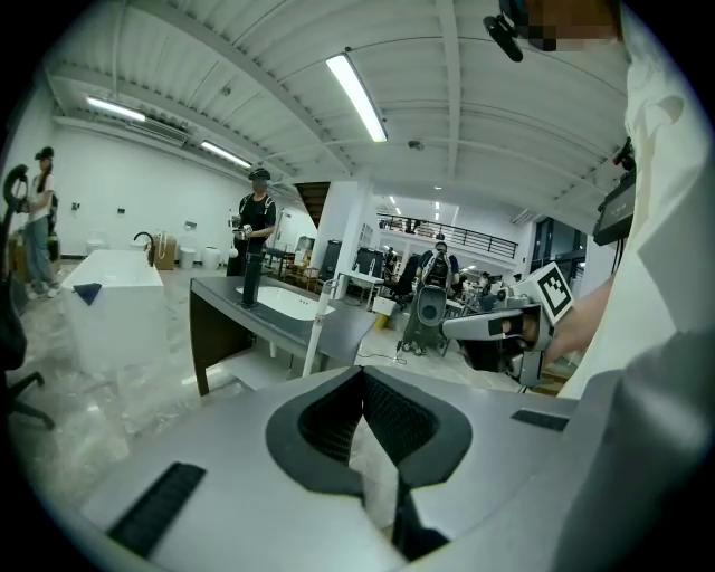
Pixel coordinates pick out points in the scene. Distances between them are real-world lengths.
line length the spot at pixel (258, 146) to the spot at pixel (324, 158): 139 centimeters
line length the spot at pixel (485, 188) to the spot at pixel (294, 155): 365 centimeters
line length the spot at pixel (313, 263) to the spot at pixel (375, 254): 139 centimeters
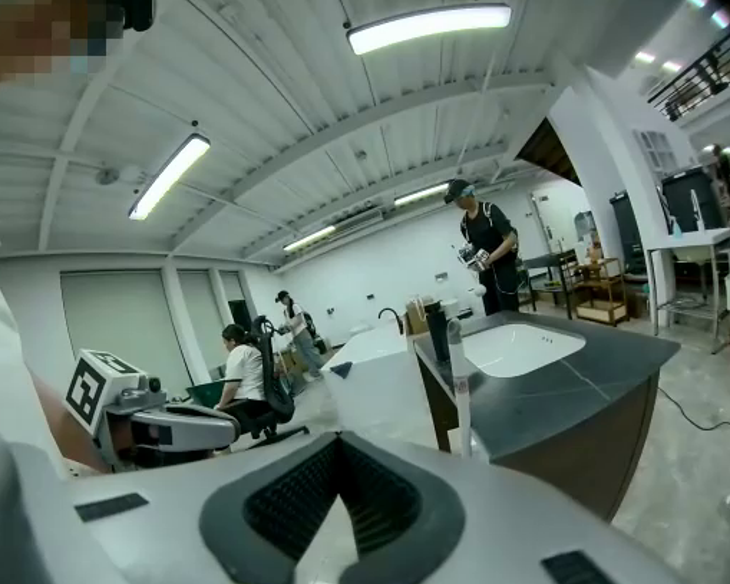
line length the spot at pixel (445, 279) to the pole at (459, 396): 421 centimeters
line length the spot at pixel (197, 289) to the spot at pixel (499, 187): 611 centimeters
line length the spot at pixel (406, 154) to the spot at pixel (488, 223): 200 centimeters
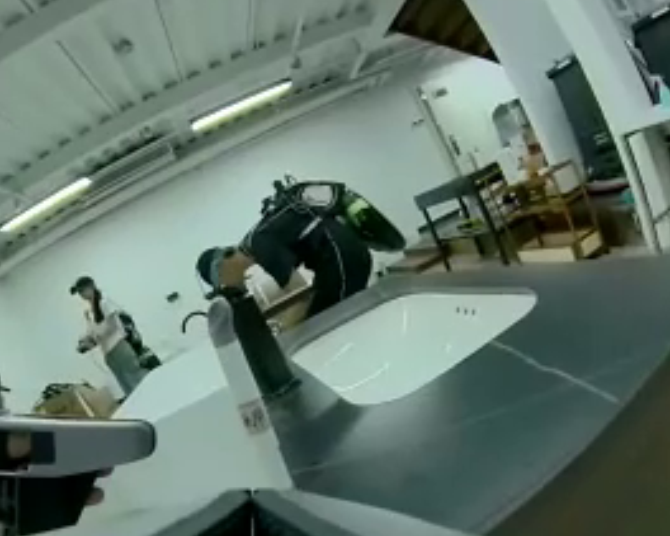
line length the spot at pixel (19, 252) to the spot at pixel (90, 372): 162 centimeters
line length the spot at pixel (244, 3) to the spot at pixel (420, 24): 217 centimeters
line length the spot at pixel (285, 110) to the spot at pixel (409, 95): 157 centimeters
